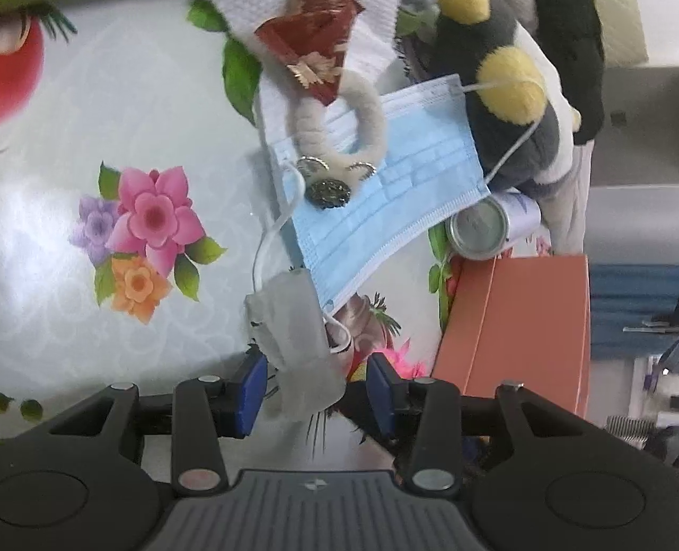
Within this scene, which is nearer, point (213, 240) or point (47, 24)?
point (47, 24)

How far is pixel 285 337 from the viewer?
17.0 centimetres

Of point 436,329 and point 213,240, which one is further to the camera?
point 436,329

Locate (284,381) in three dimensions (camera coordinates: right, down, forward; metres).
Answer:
(-0.024, 0.048, 0.173)

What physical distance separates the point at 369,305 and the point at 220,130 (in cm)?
13.7

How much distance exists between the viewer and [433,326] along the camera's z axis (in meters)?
0.320

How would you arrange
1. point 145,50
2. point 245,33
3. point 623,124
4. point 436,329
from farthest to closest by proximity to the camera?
point 623,124, point 436,329, point 245,33, point 145,50

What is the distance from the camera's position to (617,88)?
152.1 cm

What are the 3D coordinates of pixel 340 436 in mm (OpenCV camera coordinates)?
(1, 94, 218)

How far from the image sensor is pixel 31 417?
0.090 metres

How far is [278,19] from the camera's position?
14.6 centimetres

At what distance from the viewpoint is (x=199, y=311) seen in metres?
0.147

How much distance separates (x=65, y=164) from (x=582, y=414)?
0.621 meters

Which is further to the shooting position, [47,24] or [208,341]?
[208,341]

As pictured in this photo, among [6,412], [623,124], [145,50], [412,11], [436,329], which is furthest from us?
[623,124]

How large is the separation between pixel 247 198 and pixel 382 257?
0.109 m

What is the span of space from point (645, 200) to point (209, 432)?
2244mm

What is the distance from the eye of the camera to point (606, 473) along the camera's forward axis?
54 mm

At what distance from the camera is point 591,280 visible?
87.01 inches

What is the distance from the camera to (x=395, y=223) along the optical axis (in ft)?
0.835

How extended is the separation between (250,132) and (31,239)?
0.106m

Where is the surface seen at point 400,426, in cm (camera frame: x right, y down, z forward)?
(1.8, 4.3, 10.8)

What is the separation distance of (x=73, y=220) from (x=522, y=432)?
139 mm
